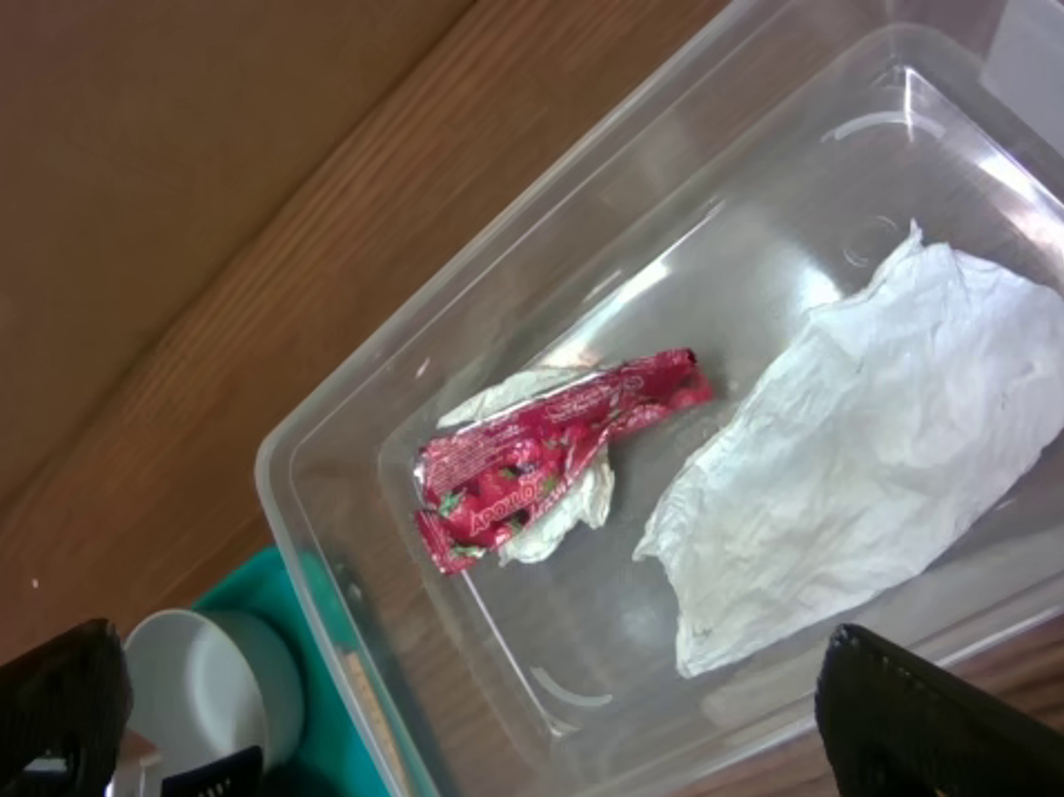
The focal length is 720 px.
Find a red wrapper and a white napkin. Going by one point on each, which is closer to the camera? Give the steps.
Red wrapper: pixel (499, 468), depth: about 31.5 cm
White napkin: pixel (918, 392), depth: about 26.4 cm
Comparison: 26.4 < 31.5
Closer: white napkin
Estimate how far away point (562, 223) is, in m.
0.285
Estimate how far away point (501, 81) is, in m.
0.384
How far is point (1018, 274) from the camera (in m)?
0.258
